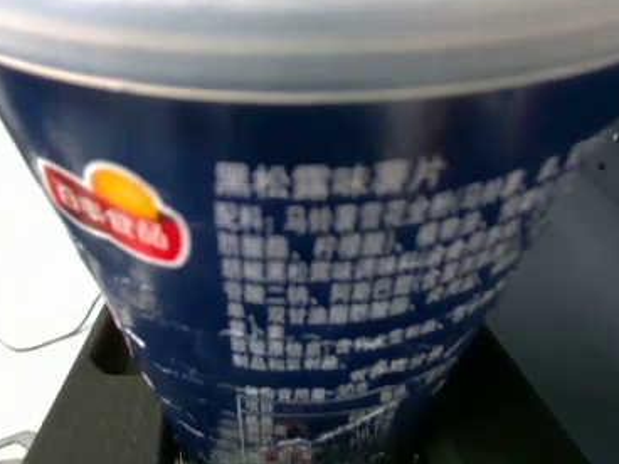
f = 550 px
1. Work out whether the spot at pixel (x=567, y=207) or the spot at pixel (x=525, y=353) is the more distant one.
The spot at pixel (x=567, y=207)
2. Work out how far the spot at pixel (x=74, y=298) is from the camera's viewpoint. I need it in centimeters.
133.1 cm
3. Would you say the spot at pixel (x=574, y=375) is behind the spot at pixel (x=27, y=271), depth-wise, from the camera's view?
Nope
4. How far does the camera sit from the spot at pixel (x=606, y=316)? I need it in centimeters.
33.0 cm
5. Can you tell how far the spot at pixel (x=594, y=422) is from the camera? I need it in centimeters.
29.5 cm
